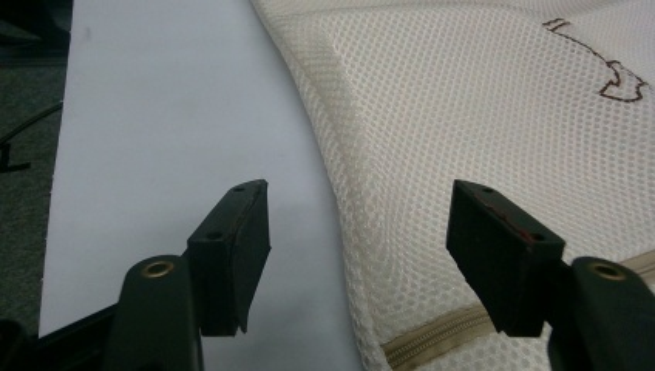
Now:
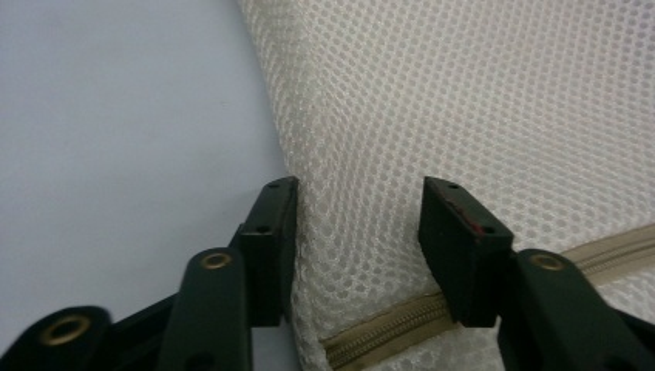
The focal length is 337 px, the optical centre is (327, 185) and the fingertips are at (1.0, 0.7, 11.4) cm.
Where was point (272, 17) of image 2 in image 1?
[321, 81]
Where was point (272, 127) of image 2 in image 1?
[324, 174]
